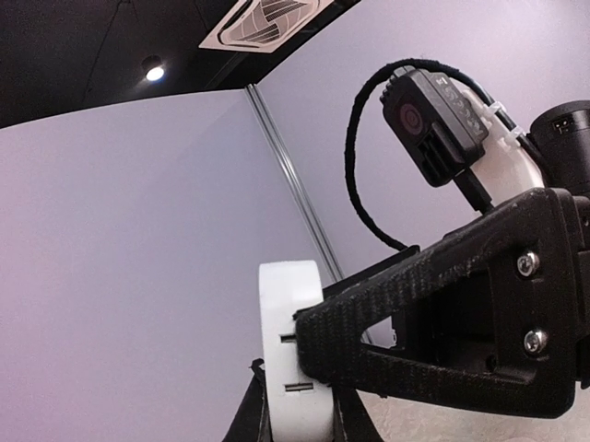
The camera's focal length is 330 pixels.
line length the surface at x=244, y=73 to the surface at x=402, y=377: 3.92 m
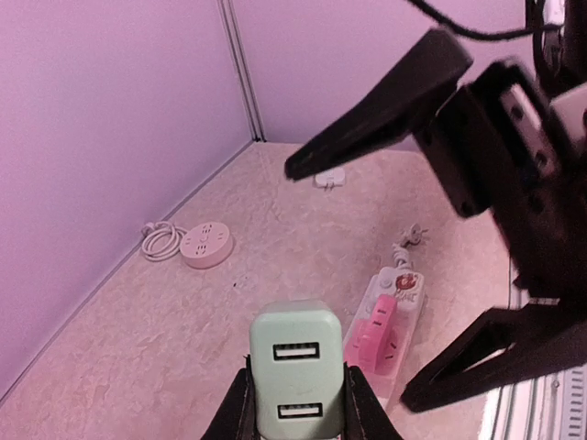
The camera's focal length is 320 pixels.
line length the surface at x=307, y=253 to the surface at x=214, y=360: 0.24 m
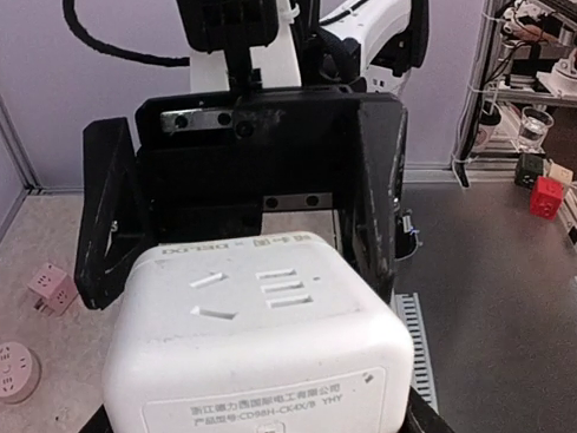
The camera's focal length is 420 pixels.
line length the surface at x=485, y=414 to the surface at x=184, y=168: 0.57 m
